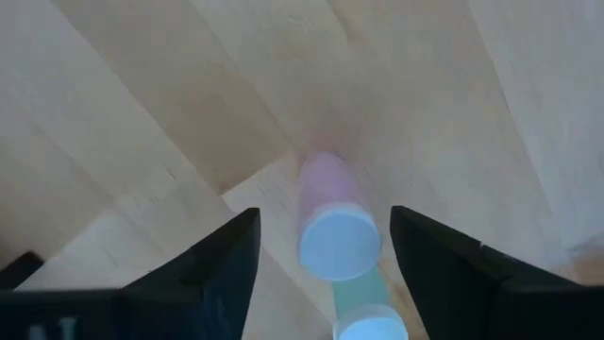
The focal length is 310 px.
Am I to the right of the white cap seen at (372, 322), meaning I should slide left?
no

